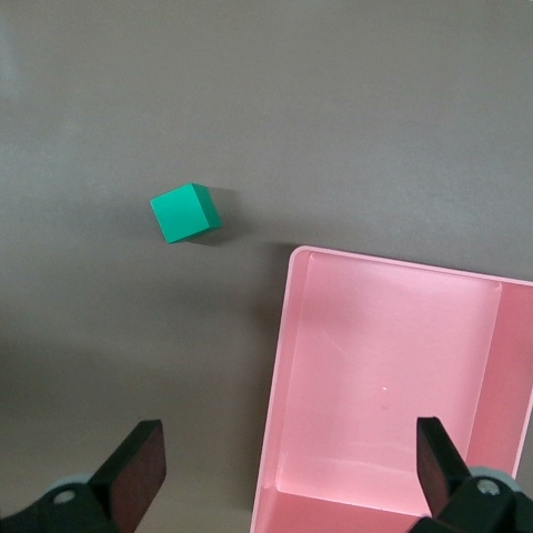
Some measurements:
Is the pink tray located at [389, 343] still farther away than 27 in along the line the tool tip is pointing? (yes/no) No
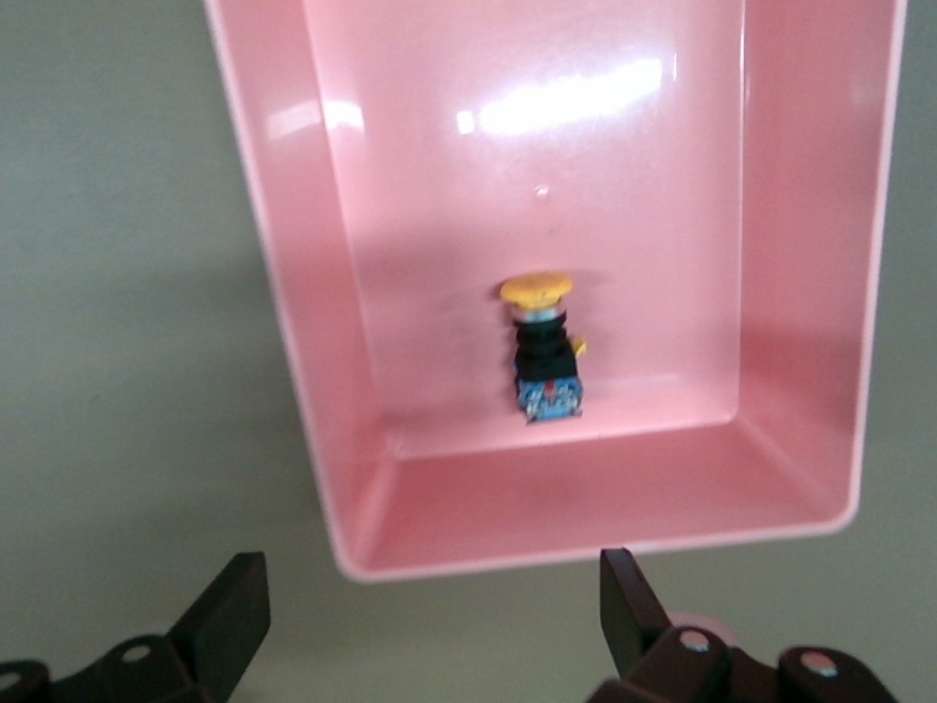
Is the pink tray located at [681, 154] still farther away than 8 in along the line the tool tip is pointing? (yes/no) No
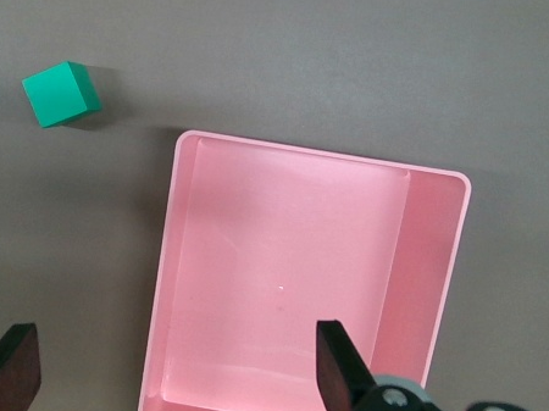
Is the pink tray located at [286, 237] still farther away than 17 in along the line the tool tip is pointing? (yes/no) No
